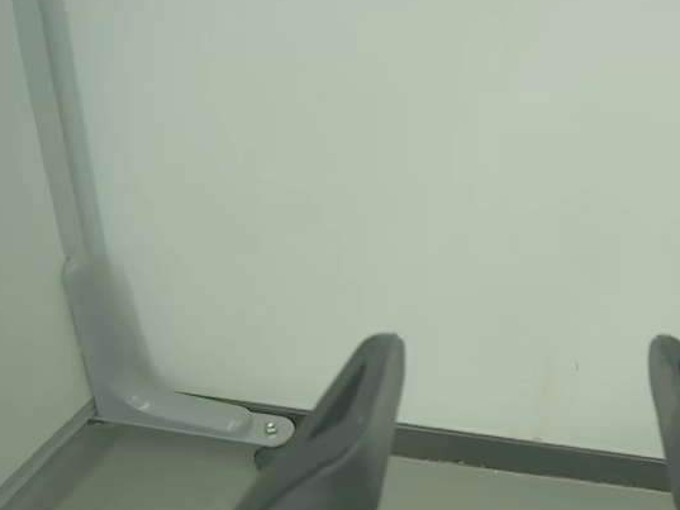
Of the spot at x=119, y=253 and the spot at x=367, y=160, the more distant from the viewpoint is the spot at x=119, y=253.
The spot at x=266, y=177 sits 25 inches from the camera.
Checking the spot at x=372, y=71 against the spot at x=247, y=366, the farther from the camera turns out to be the spot at x=247, y=366.
The distance from the camera to the spot at x=531, y=43 is 20 inches.
The scene depth at the spot at x=112, y=465 is 29 inches.
The spot at x=266, y=177 and the spot at x=112, y=465 sit about 15 inches from each other.
